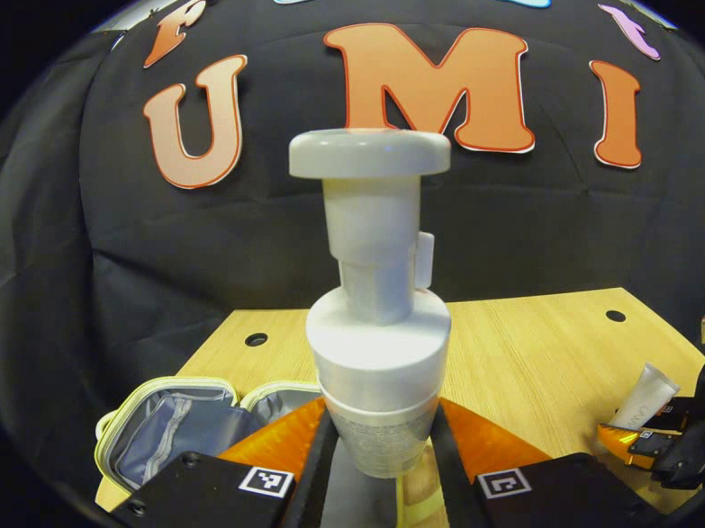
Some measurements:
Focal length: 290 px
Given the spot at pixel (223, 116) and the spot at pixel (525, 401), the farther one from the lens is the spot at pixel (223, 116).
The camera sees the spot at pixel (411, 291) at a depth of 8.7 centimeters.
Measured from the camera, the spot at pixel (377, 355) is 7.8 centimeters away.
Of the spot at pixel (564, 439) and the spot at pixel (372, 425), nearest the camera position is the spot at pixel (372, 425).
The spot at pixel (338, 187) lies at roughly 6.9 centimeters from the camera.
